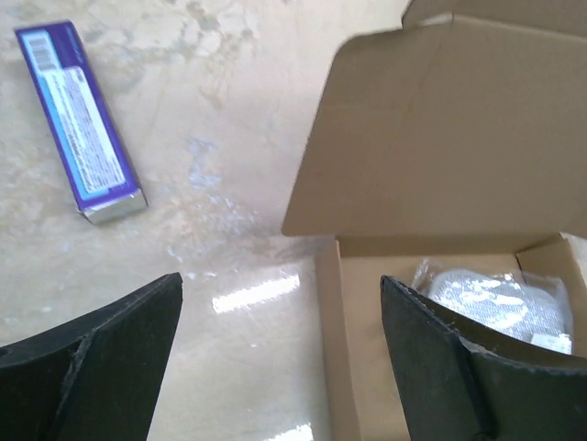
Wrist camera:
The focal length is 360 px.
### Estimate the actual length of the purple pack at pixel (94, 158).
19 centimeters

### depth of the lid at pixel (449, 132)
23 centimeters

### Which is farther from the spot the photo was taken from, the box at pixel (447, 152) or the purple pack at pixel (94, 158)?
the purple pack

